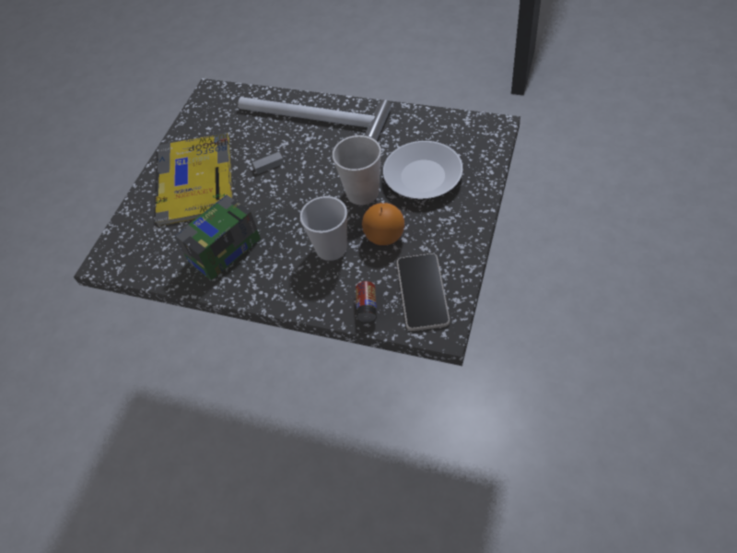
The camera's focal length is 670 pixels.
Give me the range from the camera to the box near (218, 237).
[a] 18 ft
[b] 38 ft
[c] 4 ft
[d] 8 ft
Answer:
c
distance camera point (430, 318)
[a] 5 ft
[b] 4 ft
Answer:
b
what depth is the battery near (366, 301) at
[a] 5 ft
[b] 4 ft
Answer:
b
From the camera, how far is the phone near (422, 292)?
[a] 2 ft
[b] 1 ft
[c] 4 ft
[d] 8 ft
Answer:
c
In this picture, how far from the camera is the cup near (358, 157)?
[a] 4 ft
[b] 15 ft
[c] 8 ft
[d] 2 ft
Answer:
a
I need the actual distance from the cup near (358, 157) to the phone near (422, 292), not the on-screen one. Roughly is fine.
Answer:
1 ft
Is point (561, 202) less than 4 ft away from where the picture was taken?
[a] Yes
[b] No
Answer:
b
